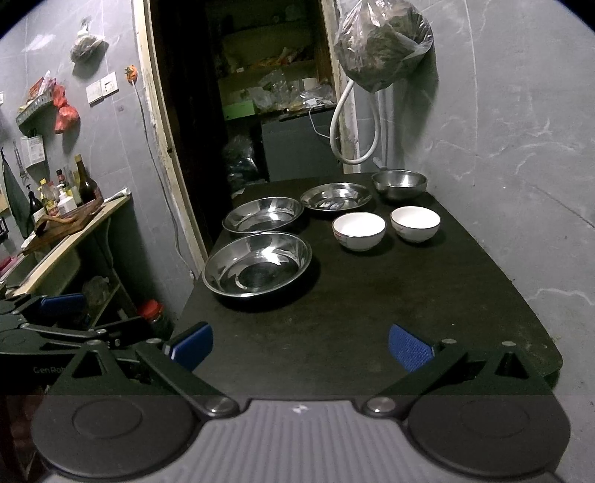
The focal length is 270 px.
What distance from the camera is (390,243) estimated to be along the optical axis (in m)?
0.442

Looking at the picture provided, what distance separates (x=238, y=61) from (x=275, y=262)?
200.6cm

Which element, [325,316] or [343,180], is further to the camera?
[343,180]

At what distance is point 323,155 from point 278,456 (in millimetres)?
1398

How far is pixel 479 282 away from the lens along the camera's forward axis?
32.7cm

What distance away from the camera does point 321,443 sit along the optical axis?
43 mm

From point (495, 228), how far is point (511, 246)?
50mm

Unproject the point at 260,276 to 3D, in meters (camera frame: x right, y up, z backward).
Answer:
(-0.063, -0.030, -0.406)

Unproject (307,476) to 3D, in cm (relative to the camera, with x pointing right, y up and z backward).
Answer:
(0.1, -3.6, -3.5)

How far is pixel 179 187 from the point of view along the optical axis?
3.375ft

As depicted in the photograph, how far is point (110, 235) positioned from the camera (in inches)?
42.89

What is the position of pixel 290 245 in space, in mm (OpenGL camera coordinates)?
(-19, 16, -434)

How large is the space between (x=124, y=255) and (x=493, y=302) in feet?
4.656

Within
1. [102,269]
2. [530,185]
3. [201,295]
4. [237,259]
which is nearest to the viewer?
[530,185]

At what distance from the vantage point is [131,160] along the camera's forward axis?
3.057 feet

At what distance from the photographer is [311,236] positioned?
0.492 m

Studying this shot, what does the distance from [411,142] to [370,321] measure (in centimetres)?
55.9

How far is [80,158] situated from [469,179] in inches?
54.03

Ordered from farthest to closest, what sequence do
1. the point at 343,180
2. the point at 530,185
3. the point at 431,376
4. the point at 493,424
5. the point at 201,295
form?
the point at 343,180 > the point at 201,295 > the point at 530,185 > the point at 431,376 > the point at 493,424

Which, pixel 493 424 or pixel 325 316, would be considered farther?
pixel 325 316

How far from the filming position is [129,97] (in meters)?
0.792

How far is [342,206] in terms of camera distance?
0.577 metres
